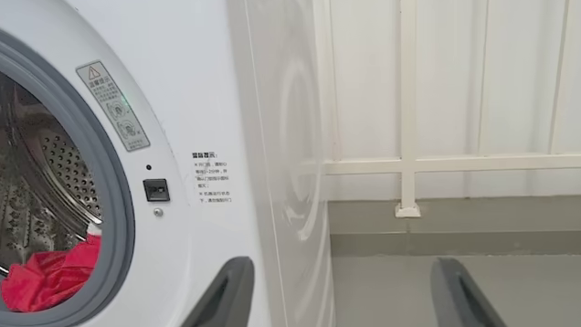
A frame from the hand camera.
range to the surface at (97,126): 0.446 meters.
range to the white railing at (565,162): 1.246 meters.
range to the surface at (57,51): 0.430 meters.
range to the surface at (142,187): 0.450 meters.
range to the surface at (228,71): 0.385 meters.
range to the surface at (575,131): 1.287 meters.
